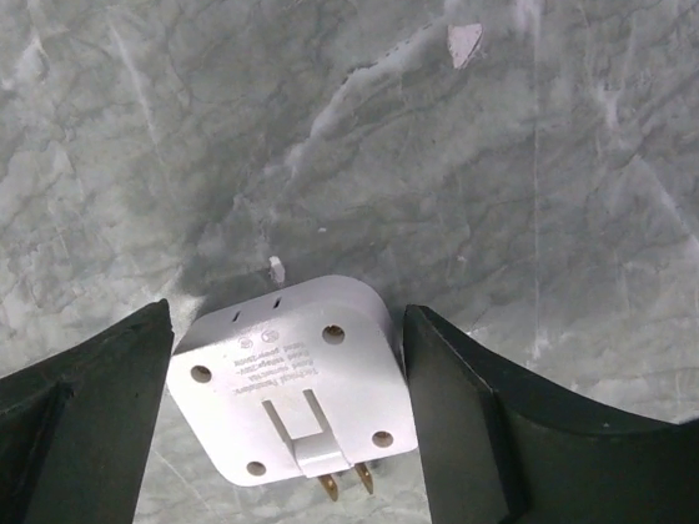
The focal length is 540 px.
The range from the camera to the spot at pixel x=638, y=293 is fifteen centimetres.
The range from the camera to the spot at pixel x=390, y=442 is fifteen centimetres.
The range from the camera to the spot at pixel x=283, y=422 is fifteen centimetres.
The range from the camera to the spot at pixel x=207, y=487 is nineteen centimetres.
